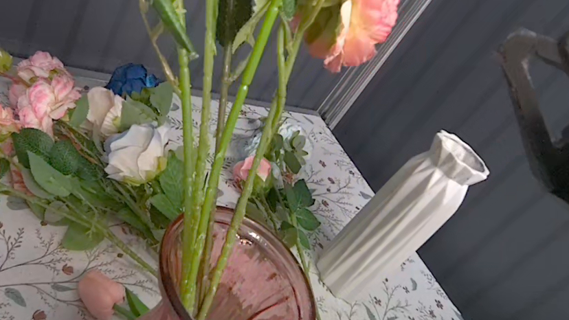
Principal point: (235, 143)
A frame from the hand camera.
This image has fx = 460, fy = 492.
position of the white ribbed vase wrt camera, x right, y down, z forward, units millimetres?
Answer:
[215, 46, 534]
